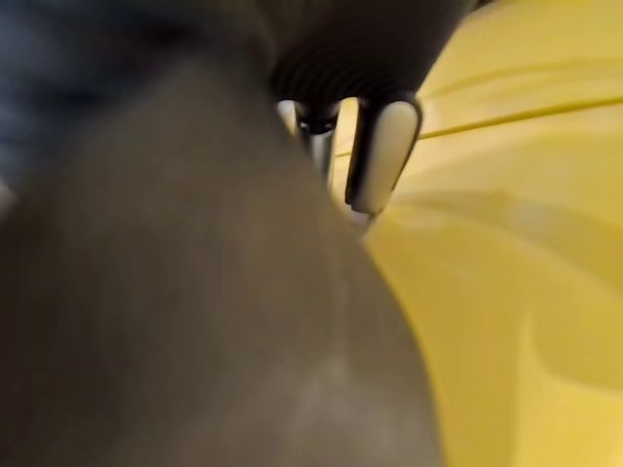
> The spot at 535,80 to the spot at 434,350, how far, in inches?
5.7
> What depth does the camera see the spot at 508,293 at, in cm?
10.2
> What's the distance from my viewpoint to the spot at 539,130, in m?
0.131
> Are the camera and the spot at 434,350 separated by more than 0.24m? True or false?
false
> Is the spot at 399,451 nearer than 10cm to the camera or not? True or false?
true
